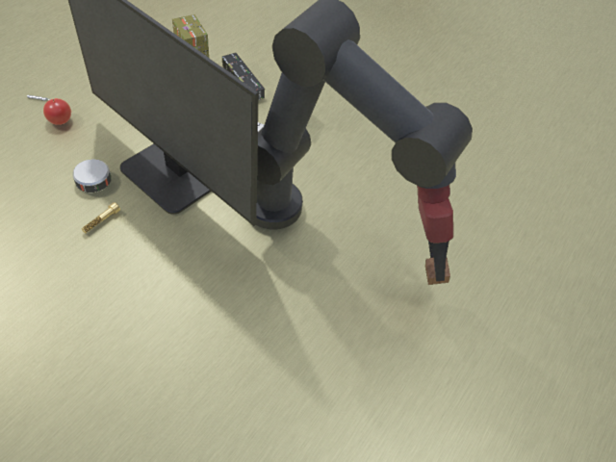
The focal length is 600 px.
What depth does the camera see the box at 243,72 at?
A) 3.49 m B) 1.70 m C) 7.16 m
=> B
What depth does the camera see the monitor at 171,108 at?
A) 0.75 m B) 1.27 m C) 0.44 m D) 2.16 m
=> B
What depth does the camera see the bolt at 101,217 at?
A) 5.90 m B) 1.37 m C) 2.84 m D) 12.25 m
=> B
